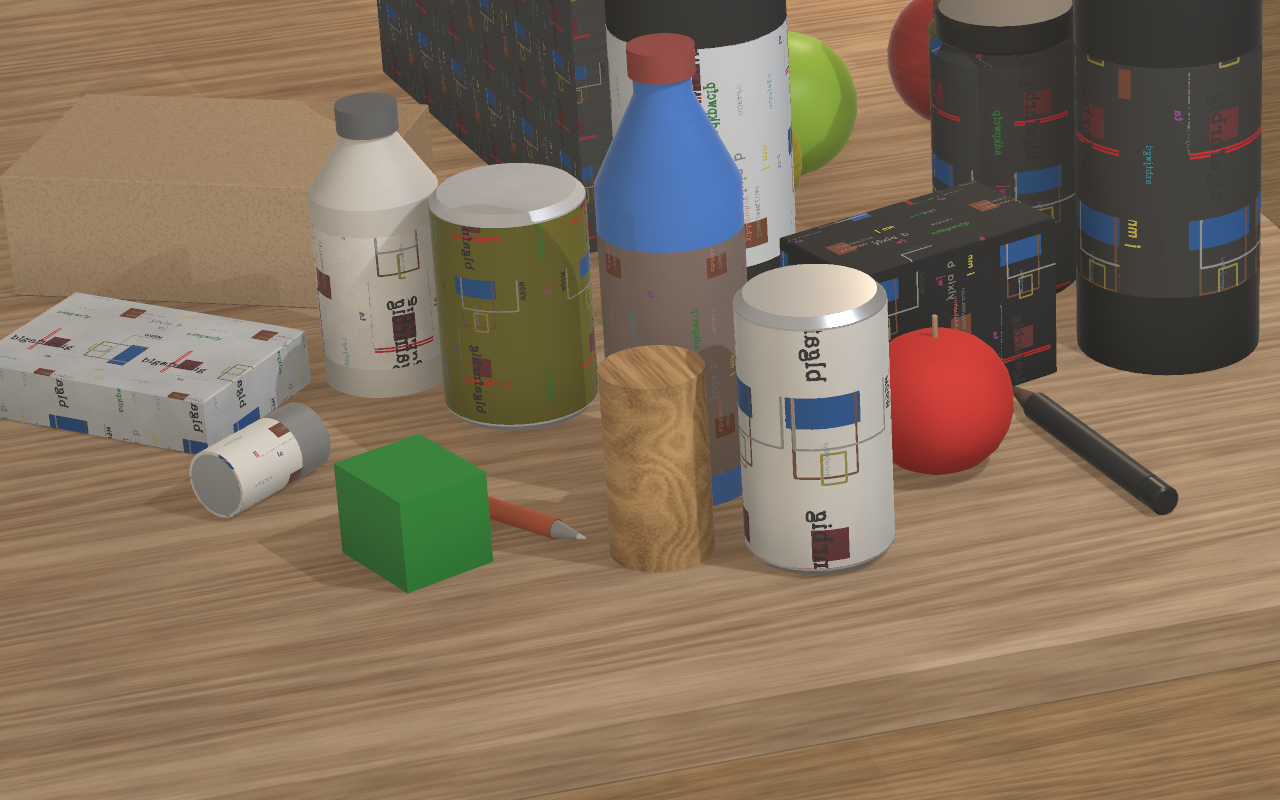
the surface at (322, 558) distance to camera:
1.7 m
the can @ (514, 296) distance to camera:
1.8 m
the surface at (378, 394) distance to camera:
1.9 m
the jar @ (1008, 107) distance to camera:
1.9 m
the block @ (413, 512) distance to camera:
1.7 m
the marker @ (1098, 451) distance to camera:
1.8 m
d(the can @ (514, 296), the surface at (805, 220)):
0.3 m
